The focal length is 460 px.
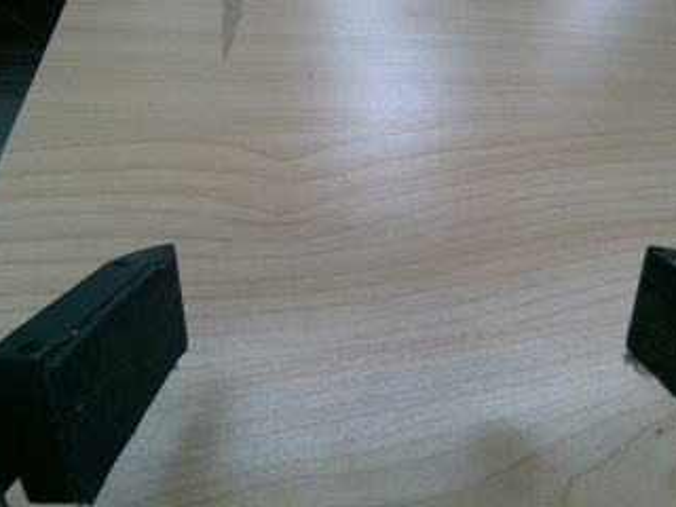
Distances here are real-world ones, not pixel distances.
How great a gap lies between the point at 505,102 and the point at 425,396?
0.136m

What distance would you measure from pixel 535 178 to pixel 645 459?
3.79 inches

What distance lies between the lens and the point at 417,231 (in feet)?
0.476

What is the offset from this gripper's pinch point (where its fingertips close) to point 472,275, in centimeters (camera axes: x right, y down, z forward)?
(2.5, -0.1, 2.3)

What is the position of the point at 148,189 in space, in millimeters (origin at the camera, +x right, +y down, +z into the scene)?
(-60, -20, 148)

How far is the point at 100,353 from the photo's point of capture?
6.6cm

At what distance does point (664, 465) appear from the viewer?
10.6 cm

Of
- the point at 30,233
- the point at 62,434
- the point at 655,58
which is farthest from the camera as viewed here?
the point at 655,58

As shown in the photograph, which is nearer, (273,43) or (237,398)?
(237,398)

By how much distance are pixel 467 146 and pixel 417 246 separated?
0.055 m

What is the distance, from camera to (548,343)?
124mm

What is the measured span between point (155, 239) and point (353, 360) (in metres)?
0.068

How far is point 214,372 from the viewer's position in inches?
4.47

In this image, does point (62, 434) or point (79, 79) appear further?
point (79, 79)

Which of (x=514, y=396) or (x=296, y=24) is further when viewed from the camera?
(x=296, y=24)

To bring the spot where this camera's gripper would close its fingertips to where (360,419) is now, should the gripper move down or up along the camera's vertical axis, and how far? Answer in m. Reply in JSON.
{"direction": "down", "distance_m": 0.032}

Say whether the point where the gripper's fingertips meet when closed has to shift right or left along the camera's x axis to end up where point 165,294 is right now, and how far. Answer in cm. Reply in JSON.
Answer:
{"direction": "left", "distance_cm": 4.6}

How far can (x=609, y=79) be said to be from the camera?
20.9 centimetres

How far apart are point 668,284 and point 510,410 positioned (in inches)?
2.03

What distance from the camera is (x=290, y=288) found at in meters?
0.129

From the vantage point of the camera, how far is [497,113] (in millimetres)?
186

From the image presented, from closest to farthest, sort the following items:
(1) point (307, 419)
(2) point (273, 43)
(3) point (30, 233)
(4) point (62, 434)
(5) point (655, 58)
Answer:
(4) point (62, 434), (1) point (307, 419), (3) point (30, 233), (2) point (273, 43), (5) point (655, 58)

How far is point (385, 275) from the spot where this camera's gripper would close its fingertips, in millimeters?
21

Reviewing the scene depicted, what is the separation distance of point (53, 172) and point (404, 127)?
4.77 inches

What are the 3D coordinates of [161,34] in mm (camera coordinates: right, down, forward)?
(-77, -95, 203)

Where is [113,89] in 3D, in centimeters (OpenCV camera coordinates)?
(-8.5, -6.2, 17.7)

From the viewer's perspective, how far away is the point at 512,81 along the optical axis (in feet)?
0.659
